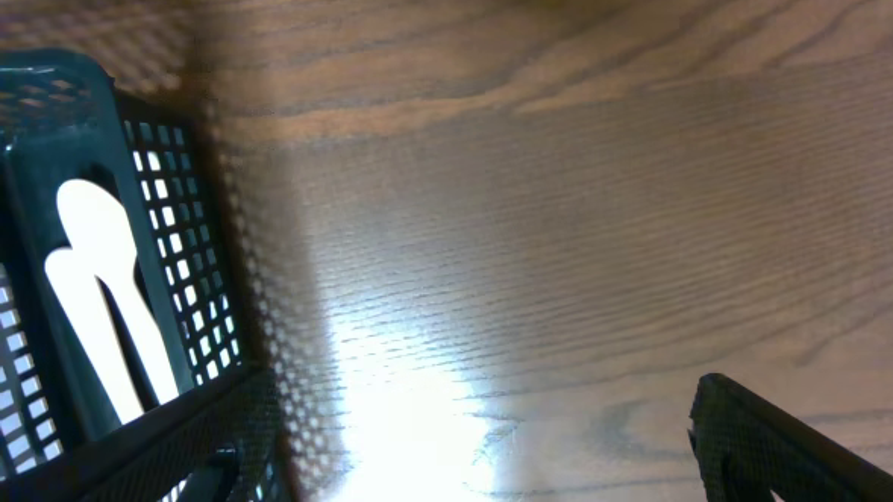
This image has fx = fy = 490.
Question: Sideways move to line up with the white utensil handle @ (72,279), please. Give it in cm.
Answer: 21.5 centimeters left.

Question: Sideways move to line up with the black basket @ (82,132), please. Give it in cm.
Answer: 20.7 centimeters left.

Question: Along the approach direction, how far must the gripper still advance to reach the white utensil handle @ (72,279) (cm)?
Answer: Approximately 14.8 centimeters.

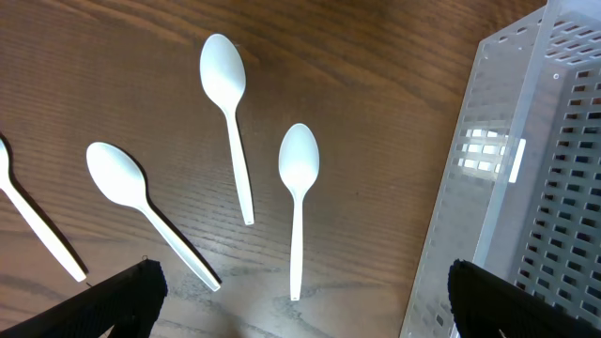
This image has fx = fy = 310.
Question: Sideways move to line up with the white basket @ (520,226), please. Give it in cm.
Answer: 22.9 centimeters right.

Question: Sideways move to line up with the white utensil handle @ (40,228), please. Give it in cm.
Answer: 22.5 centimeters left.

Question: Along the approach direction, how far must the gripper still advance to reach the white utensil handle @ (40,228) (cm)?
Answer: Approximately 14.0 centimeters.

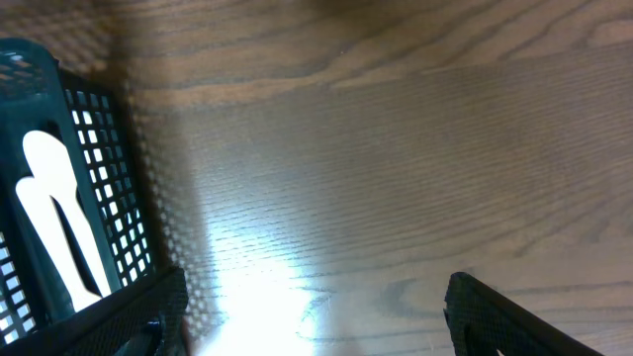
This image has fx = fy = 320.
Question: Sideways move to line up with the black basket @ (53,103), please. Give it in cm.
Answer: 14.3 centimeters left.

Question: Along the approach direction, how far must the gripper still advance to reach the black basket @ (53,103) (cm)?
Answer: Approximately 10.2 centimeters.

